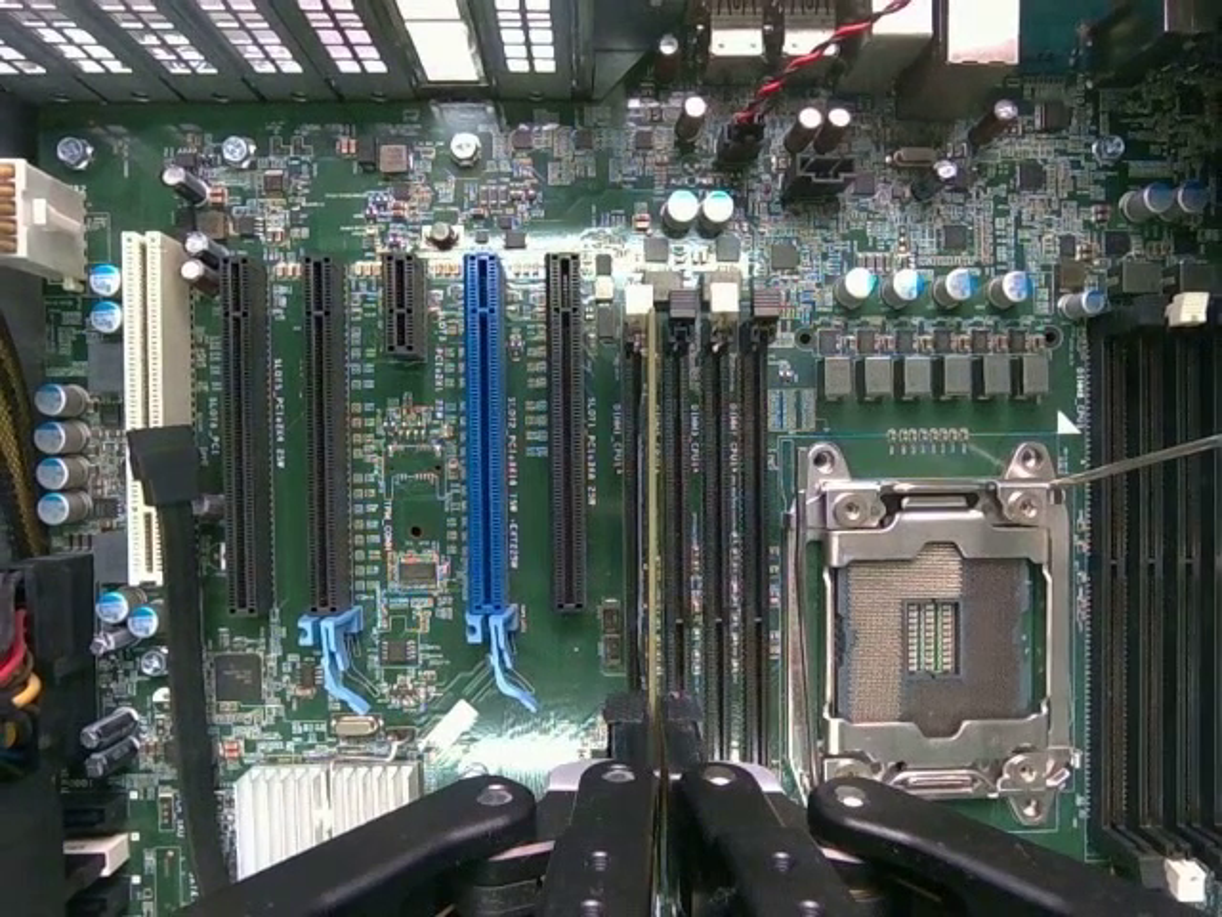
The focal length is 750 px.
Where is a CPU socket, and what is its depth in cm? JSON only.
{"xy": [940, 619], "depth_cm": 19.7}
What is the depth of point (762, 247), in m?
0.197
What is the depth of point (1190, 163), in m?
0.200
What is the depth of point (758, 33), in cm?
18.1
